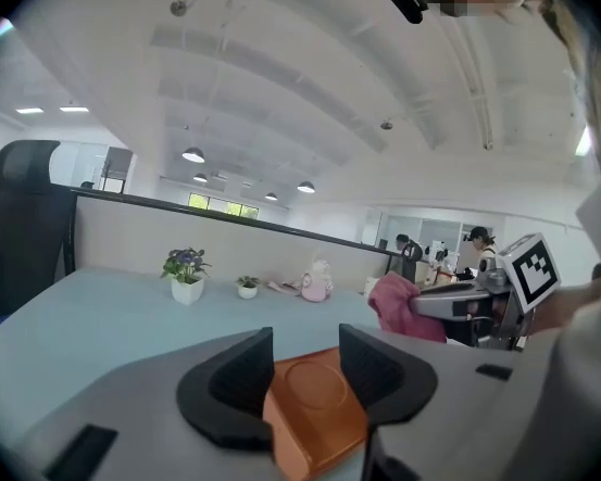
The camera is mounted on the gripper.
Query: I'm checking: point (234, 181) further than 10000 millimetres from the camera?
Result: No
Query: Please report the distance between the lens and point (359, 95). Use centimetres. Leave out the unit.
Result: 232.3
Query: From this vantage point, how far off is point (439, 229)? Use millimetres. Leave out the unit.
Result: 3697
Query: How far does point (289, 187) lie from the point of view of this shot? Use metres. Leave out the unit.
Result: 6.004
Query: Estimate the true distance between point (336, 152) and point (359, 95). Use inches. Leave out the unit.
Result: 74.7
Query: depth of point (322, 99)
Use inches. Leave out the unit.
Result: 104.6
